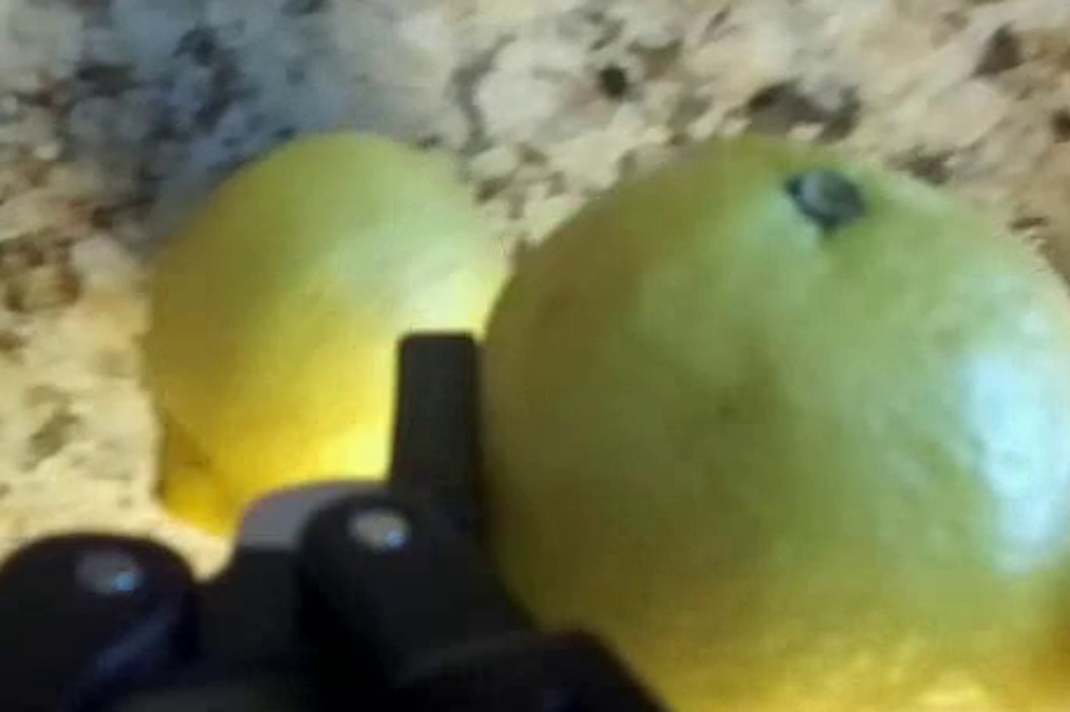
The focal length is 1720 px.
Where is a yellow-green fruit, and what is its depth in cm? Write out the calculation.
Position in the image: (331, 254)
Edges: (174, 509), (414, 148)
Span in the image = √((414 - 174)² + (509 - 148)²) = 433 px
Actual span ≈ 6.9 cm
Distance from the camera = focal length · actual span / span in the image = 1720 · 6.9 / 433 = 27.4 cm
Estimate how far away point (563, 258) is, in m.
0.142
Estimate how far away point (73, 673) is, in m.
0.105
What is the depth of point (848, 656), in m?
0.126
